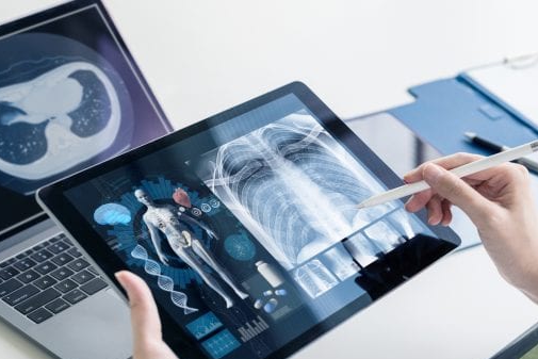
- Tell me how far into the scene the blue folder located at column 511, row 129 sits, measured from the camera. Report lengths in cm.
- 127.8 cm
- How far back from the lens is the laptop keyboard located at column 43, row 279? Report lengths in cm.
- 102.9 cm
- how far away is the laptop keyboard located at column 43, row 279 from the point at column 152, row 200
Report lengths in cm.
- 14.2 cm
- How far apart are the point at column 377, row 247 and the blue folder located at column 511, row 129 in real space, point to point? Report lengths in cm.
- 35.4 cm
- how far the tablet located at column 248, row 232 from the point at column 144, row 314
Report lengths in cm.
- 13.7 cm
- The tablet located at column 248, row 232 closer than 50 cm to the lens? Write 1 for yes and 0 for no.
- 0
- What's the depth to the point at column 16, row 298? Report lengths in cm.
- 101.6 cm
